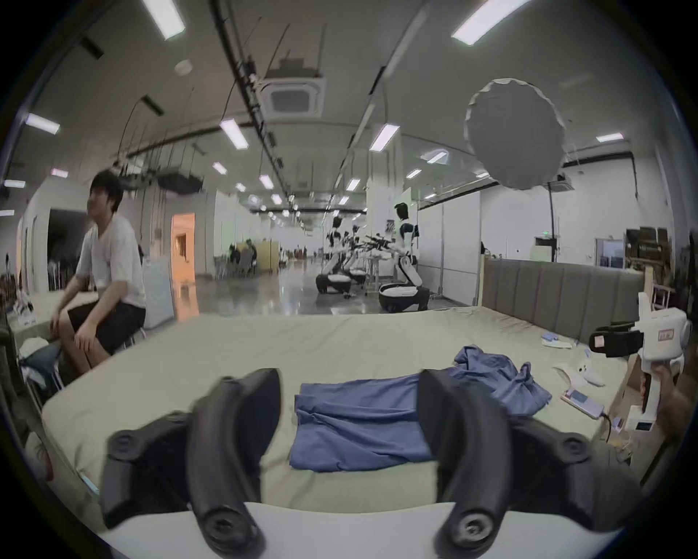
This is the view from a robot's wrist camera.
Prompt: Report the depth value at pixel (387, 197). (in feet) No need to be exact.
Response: Approximately 20 feet.

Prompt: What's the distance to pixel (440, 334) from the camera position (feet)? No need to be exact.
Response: Approximately 3 feet.

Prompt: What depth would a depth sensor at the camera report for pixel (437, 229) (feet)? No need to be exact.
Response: Somewhere near 12 feet.

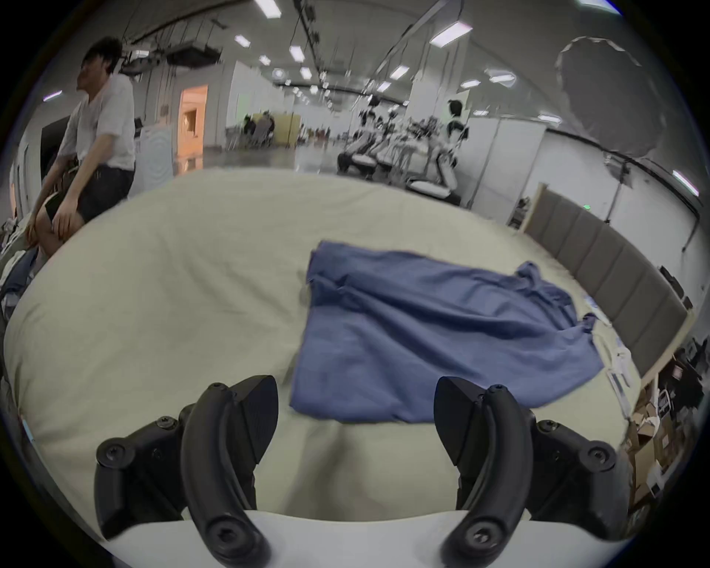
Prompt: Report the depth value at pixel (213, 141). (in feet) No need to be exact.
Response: Approximately 14 feet.

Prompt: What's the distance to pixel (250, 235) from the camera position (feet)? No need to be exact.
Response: Approximately 1 foot.

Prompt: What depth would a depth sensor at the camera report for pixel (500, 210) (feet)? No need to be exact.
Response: Somewhere near 8 feet.

